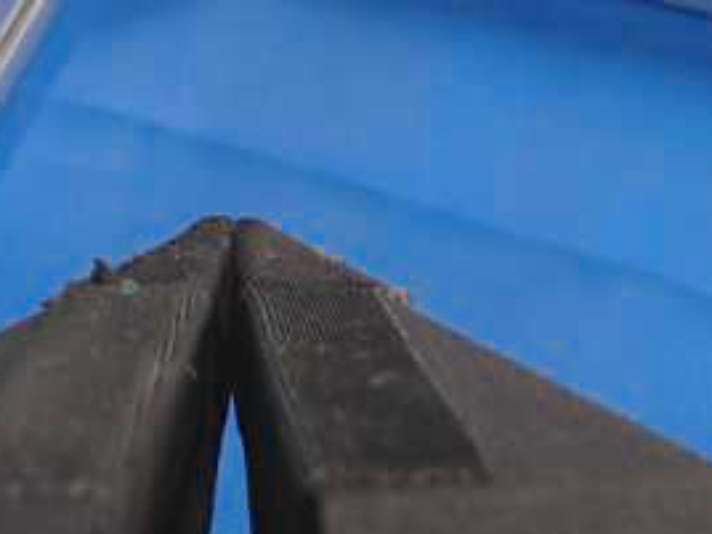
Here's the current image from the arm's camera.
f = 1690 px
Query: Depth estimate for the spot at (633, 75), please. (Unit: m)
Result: I'd estimate 0.334 m.
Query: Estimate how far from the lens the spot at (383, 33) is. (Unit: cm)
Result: Somewhere near 33.4 cm.
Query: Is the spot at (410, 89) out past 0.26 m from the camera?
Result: Yes.
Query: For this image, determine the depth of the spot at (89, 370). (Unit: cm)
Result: About 9.9 cm.
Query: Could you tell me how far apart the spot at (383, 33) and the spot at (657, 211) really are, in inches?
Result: My estimate is 2.5 in.
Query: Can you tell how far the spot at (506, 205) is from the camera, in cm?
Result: Depth: 30.8 cm.
